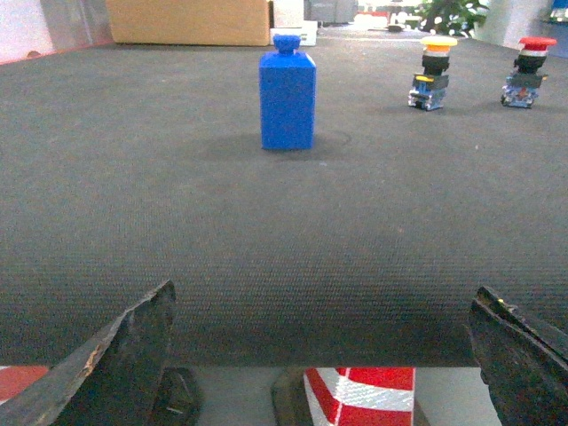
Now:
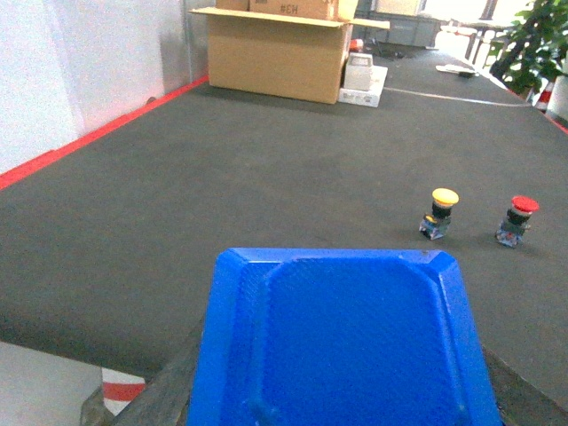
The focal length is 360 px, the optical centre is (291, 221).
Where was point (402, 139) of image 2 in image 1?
[351, 59]
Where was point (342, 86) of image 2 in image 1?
[272, 25]
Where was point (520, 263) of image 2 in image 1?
[547, 117]
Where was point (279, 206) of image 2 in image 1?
[212, 104]
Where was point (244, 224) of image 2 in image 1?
[161, 120]
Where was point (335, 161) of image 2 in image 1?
hidden
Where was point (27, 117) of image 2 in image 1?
out of view
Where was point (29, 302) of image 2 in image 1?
out of view
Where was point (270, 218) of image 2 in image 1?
[200, 113]
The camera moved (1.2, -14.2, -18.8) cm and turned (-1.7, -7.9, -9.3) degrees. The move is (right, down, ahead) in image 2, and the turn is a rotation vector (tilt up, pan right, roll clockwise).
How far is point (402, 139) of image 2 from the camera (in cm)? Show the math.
In image 1: (351, 59)
Lens distortion: small
Corrected for the turn = (351, 59) rotated by (1.7, 7.9, 9.3) degrees = (433, 56)
Shift in y = 56 - 139 = -83 px
Pixels from centre = 56 - 221 = -165 px
Depth = (focal length * move down - pixels from centre * move ahead) / shift = (360 * (-14.2) - (-165) * (-18.8)) / (-83) = (-5112 - 3102) / (-83) = -8214 / (-83) = 99.0 cm
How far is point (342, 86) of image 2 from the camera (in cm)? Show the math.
In image 1: (272, 25)
Lens distortion: small
Corrected for the turn = (272, 25) rotated by (1.7, 7.9, 9.3) degrees = (355, 13)
Shift in y = 13 - 86 = -73 px
Pixels from centre = 13 - 221 = -208 px
Depth = (focal length * move down - pixels from centre * move ahead) / shift = (360 * (-14.2) - (-208) * (-18.8)) / (-73) = (-5112 - 3910.4) / (-73) = -9022.4 / (-73) = 123.6 cm
